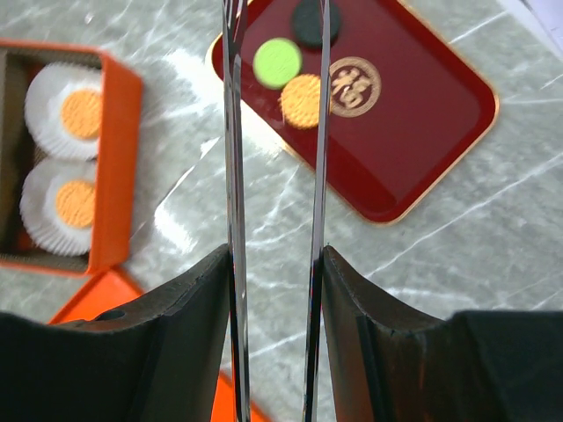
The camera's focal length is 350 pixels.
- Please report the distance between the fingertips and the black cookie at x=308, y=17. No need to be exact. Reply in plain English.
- Straight-line range from the fingertips to the black cookie at x=308, y=17: 259 millimeters.
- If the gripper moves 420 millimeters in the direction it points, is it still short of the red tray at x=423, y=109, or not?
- No
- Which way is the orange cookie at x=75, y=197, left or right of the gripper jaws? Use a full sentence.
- To center on the orange cookie at x=75, y=197, the arm must translate left.
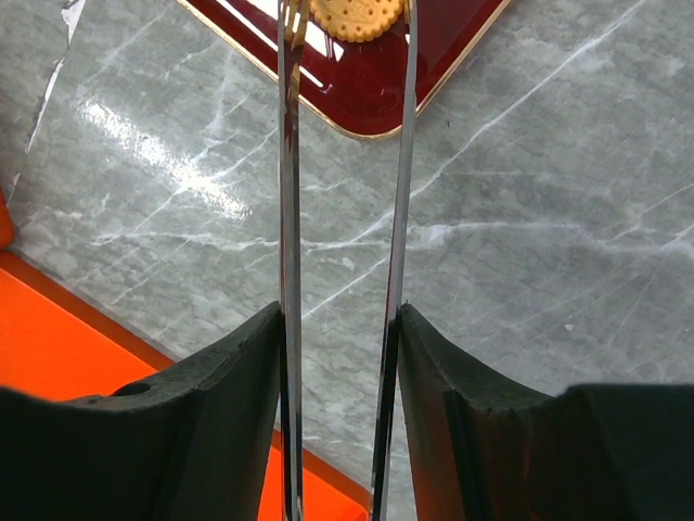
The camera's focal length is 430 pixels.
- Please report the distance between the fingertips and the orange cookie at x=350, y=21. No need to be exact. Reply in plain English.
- Straight-line range from the fingertips to the orange cookie at x=350, y=21: 145 millimeters.
